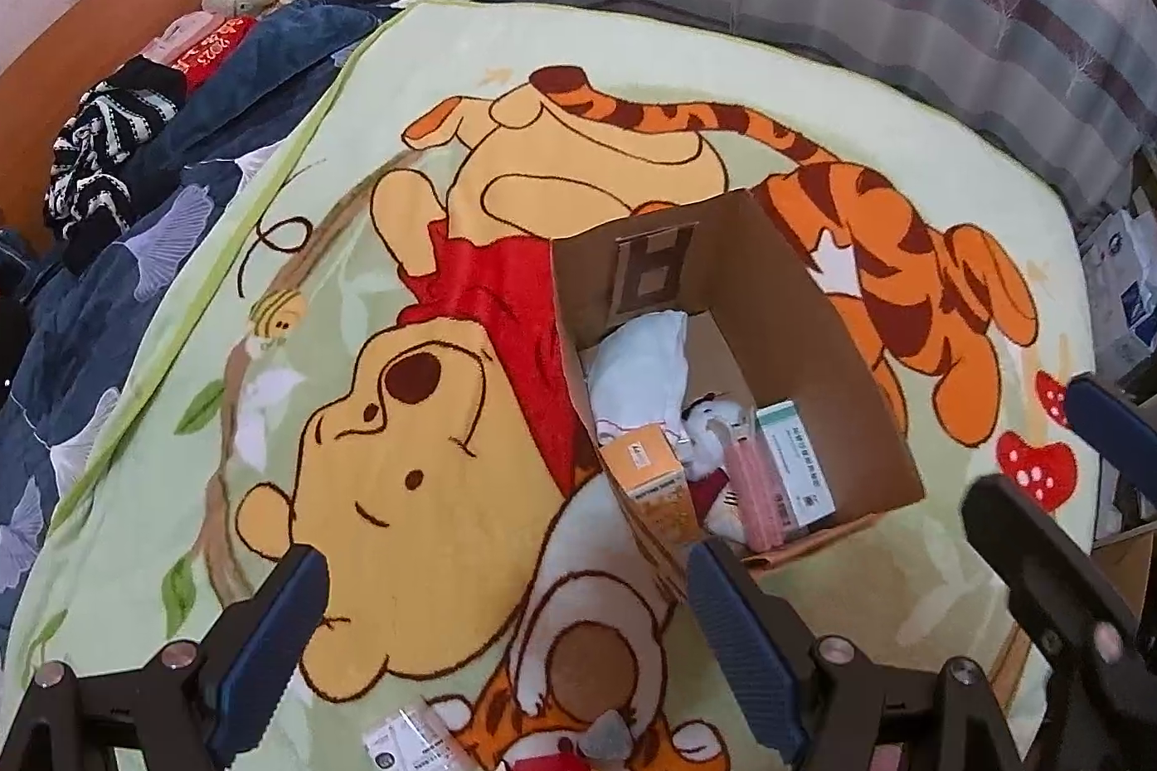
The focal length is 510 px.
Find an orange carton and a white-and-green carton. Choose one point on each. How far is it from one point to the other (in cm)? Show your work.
Orange carton: at (655, 483), depth: about 30.5 cm
White-and-green carton: at (800, 467), depth: about 32.5 cm
Difference across the image: about 11.9 cm
Depth difference = 32.5 - 30.5 = 2.0 cm
Distance = sqrt(difference across the image^2 + depth difference^2) = sqrt(11.9^2 + 2.0^2) = 12.1 cm
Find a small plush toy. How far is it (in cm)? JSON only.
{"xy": [709, 433], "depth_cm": 35.8}
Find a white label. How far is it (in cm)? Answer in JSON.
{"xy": [410, 749], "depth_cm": 32.1}
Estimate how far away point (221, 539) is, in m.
0.42
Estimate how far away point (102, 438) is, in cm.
48.7
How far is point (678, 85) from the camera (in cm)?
57.7
